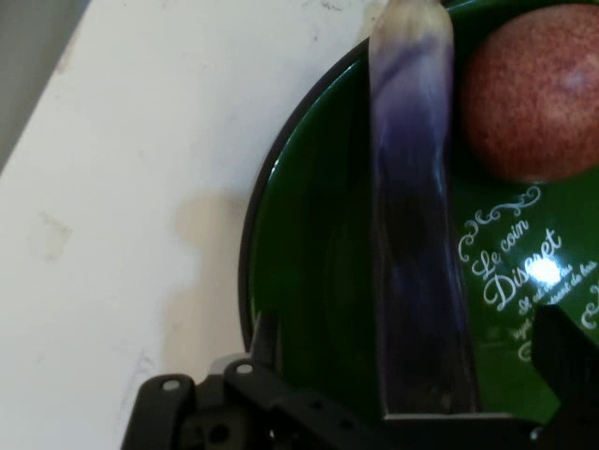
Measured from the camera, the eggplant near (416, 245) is 0.197 m away.
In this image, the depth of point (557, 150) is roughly 0.195 m.
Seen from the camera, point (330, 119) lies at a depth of 0.235 m.
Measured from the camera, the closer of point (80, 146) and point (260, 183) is point (260, 183).
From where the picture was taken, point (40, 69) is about 0.278 m away.
